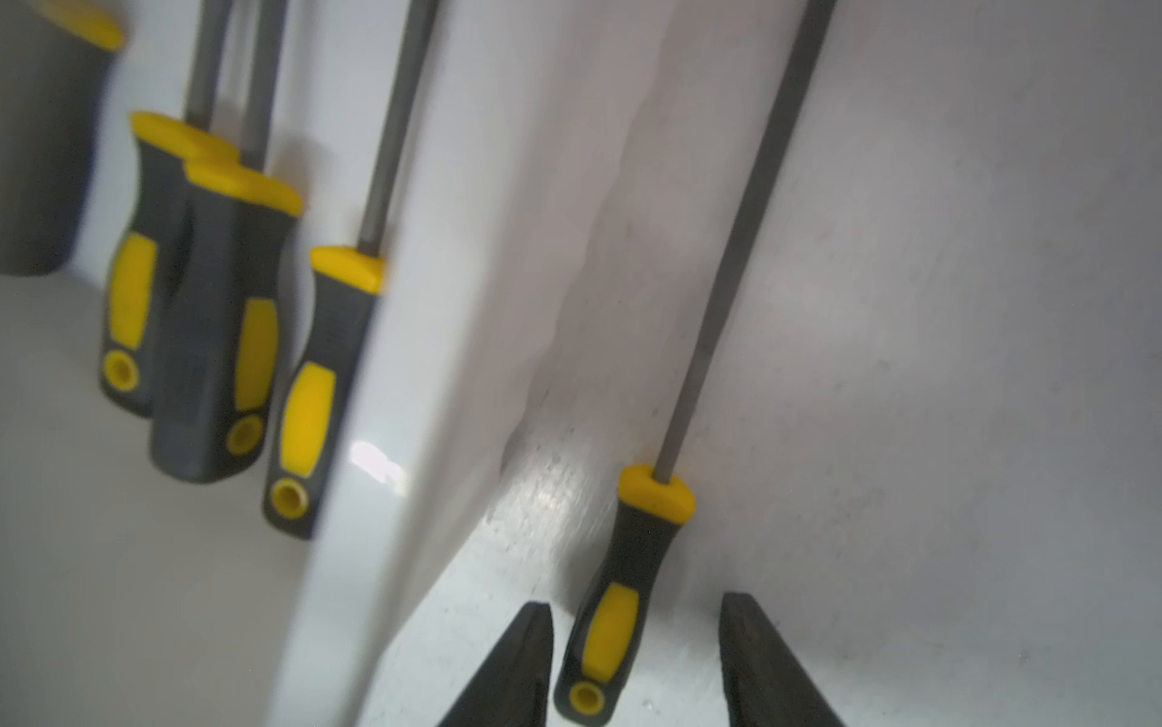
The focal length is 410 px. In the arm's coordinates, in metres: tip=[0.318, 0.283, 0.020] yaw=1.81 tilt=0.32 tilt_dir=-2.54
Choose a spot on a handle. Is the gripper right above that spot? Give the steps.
Handle: pixel (348, 274)
Where the gripper would land: (620, 610)
Gap right in the picture ≈ -0.049 m
Gap up in the picture ≈ 0.071 m
Picture right, in the arm's axes = (cos(yaw), sin(yaw)) = (cos(1.81), sin(1.81)) = (-0.237, 0.972)
Picture up, in the arm's axes = (-sin(yaw), cos(yaw)) = (-0.972, -0.237)
Move = gap right * picture right + gap up * picture up = -0.049 * (-0.237, 0.972) + 0.071 * (-0.972, -0.237) = (-0.057, -0.064) m
Target = tip + move = (0.318, 0.283) + (-0.057, -0.064) = (0.261, 0.219) m
Length of the move = sqrt((-0.057)^2 + (-0.064)^2) = 0.086 m
Lined up (within 0.02 m)? 0.086 >= 0.02, so no
